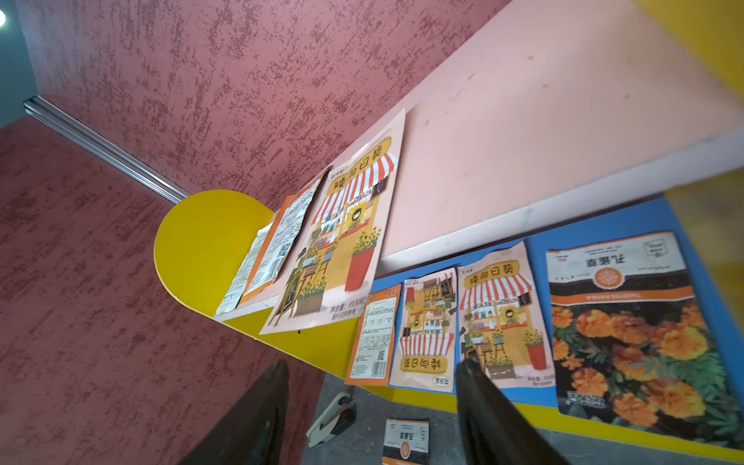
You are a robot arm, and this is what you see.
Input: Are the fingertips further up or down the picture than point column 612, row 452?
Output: up
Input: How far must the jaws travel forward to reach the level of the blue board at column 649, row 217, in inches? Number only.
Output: 7.7
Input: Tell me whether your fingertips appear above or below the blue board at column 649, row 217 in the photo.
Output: below
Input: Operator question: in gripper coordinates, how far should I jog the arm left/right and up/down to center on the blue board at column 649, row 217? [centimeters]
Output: 30.4 right; 2.9 down
